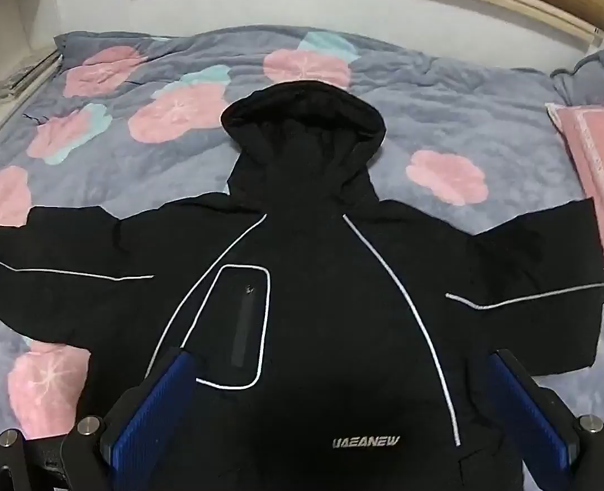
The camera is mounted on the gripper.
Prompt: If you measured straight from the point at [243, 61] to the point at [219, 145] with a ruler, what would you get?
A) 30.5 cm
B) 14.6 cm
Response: A)

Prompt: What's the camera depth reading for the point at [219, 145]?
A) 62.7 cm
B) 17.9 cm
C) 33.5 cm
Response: A)

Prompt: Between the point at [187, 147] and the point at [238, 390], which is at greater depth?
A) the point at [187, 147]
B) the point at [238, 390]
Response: A)

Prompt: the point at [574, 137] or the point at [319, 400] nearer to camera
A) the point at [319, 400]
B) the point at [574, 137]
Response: A)

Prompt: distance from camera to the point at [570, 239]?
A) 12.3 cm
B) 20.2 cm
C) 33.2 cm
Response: C)

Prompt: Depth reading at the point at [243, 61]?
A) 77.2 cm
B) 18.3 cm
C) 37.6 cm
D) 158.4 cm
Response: A)

